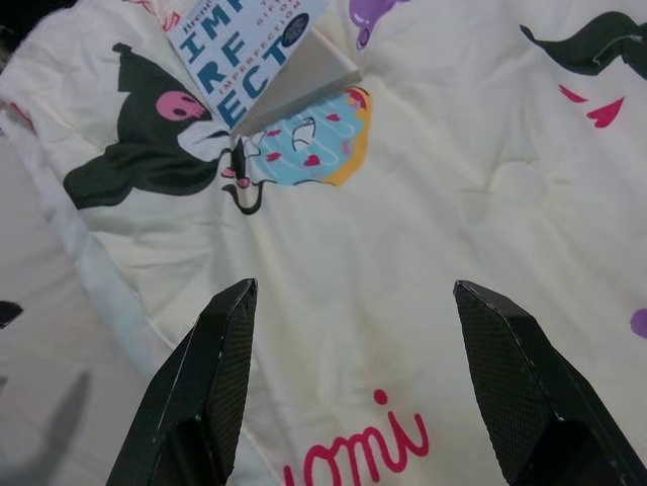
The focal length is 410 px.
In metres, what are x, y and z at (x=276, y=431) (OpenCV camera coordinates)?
(-0.024, 0.096, 0.208)

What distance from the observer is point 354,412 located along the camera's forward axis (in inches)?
7.86

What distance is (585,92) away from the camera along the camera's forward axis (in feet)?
1.018

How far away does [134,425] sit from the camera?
66 mm

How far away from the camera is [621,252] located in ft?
0.716

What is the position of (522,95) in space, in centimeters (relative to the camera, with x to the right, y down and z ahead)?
(15.4, -11.3, 31.8)

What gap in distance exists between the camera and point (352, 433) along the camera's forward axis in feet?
0.642

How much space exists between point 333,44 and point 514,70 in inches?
6.64

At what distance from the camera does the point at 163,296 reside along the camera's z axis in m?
0.265

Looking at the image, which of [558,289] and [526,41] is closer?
[558,289]

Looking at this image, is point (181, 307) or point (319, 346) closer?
point (319, 346)

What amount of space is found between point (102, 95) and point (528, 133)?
0.353 metres

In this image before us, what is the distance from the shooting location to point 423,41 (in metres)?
0.363

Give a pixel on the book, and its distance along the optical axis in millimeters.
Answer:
[258, 52], 379 millimeters

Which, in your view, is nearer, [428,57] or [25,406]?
[25,406]

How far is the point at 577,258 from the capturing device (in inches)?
8.67

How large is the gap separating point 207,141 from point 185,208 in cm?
6.6

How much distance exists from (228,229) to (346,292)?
0.097 metres
